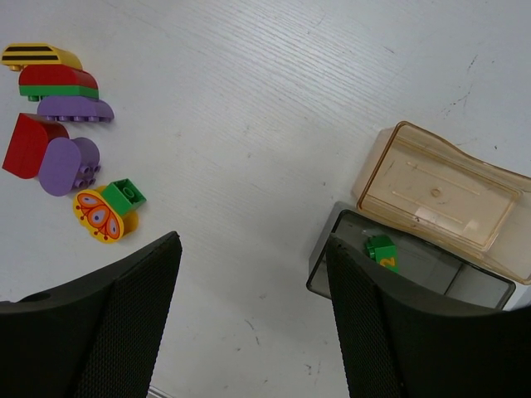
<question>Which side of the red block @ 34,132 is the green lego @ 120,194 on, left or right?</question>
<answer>Right.</answer>
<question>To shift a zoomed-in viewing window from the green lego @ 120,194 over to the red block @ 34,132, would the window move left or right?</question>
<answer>Left.</answer>
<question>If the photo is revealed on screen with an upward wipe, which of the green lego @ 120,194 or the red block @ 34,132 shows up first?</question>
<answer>The green lego.</answer>
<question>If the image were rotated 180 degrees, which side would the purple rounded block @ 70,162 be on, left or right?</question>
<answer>Right.</answer>
